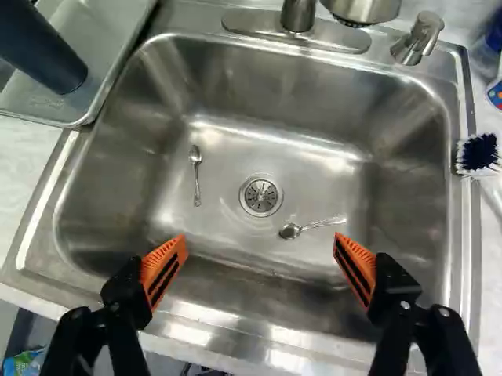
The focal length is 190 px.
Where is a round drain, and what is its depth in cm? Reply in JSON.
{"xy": [260, 196], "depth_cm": 48.1}
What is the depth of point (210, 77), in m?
0.395
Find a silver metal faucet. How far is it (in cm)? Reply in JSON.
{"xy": [417, 45], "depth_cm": 28.0}
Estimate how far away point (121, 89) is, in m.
0.317
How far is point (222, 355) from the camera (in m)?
0.219
